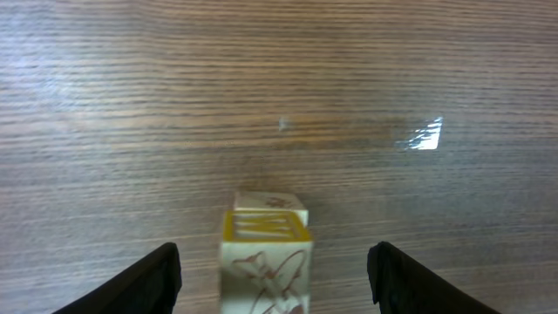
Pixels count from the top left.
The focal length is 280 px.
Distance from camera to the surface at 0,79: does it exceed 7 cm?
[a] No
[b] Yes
b
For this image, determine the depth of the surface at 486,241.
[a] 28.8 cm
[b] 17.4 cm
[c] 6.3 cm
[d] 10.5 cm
b
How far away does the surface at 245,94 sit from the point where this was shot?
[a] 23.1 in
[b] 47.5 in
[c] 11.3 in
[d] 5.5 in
d
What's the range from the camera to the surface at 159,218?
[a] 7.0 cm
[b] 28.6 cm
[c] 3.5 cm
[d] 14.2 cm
d
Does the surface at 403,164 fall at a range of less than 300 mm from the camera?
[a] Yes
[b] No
a
